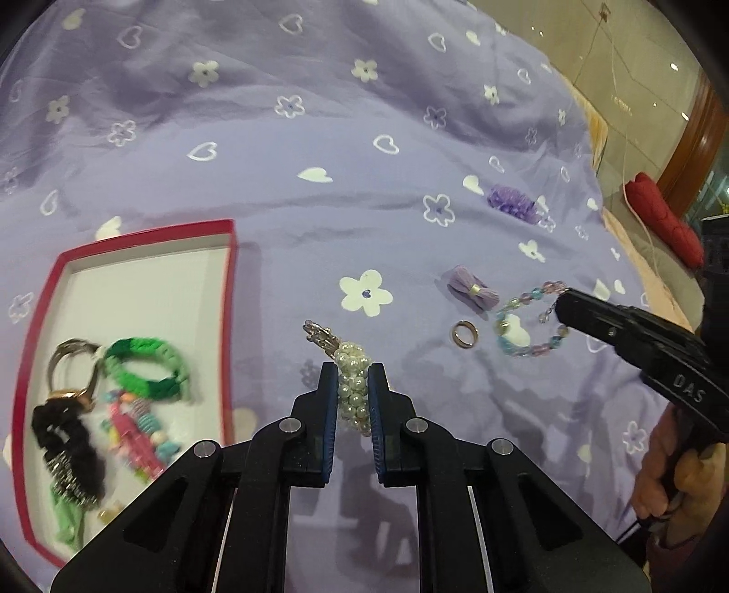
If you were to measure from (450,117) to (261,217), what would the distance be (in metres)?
0.380

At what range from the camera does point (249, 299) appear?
20.3 centimetres

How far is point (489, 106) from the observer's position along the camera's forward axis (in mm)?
383

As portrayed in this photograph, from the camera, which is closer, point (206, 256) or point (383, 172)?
point (206, 256)

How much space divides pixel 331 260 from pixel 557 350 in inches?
9.55

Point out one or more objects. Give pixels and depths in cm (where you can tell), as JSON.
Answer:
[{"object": "bedspread", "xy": [319, 137], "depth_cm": 32.1}, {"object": "green band", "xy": [146, 367]}, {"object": "red tray", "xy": [226, 292], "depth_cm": 17.8}, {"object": "ring", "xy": [465, 334]}]

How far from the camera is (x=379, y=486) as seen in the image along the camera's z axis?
142 millimetres

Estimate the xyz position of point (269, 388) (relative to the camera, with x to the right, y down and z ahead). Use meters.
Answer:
(-0.052, 0.056, 0.168)

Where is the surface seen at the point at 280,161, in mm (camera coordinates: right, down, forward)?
(-80, -157, 285)

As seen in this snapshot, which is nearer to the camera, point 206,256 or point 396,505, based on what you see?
point 396,505

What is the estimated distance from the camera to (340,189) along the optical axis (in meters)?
0.280

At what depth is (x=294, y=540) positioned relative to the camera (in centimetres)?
11.3

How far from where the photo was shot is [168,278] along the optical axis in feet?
0.658

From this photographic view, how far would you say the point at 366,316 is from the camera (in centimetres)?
21.2

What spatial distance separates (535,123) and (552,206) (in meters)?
0.187

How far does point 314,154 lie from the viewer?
304mm

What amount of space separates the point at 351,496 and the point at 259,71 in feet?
1.591

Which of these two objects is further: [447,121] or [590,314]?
[447,121]
